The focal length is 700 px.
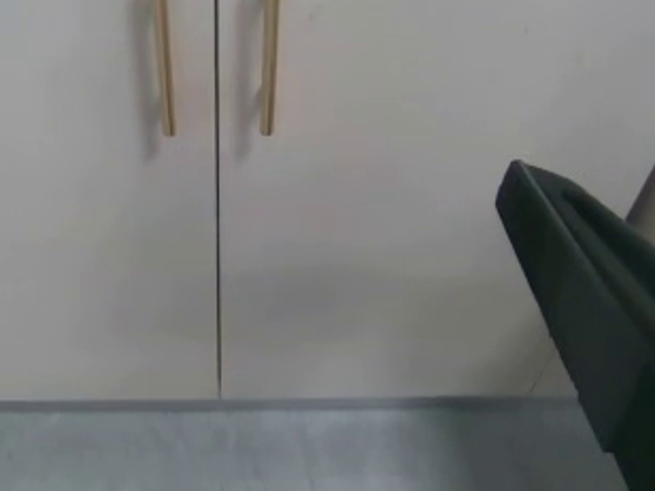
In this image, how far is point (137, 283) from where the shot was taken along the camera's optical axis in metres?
0.70

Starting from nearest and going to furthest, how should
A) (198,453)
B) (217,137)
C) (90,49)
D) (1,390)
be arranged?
(90,49)
(217,137)
(1,390)
(198,453)

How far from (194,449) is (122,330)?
0.26m

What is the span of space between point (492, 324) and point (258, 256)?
12.14 inches

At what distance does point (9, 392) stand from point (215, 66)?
1.732ft

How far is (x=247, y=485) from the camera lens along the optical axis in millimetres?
906

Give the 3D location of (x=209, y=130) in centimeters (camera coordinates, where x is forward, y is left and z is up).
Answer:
(57.1, 10.1, 9.8)

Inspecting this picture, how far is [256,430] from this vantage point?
955 millimetres

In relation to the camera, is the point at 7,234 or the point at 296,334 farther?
the point at 296,334

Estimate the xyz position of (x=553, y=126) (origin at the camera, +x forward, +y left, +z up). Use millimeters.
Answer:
(634, -191, 104)

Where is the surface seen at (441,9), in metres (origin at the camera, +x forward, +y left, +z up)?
(0.526, -0.082, 0.176)

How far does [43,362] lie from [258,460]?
0.32m

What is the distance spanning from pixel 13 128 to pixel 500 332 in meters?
0.60

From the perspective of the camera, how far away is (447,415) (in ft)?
3.34

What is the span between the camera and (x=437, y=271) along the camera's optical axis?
2.479 feet

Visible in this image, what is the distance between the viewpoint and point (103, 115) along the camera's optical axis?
539 mm

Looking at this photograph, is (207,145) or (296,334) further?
(296,334)

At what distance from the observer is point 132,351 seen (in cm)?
78.3

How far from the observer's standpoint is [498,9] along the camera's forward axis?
536 mm

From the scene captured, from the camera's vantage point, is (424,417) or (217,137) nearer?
(217,137)

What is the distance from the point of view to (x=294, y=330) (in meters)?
0.80

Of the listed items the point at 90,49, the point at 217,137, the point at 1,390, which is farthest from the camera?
the point at 1,390

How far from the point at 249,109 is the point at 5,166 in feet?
0.72
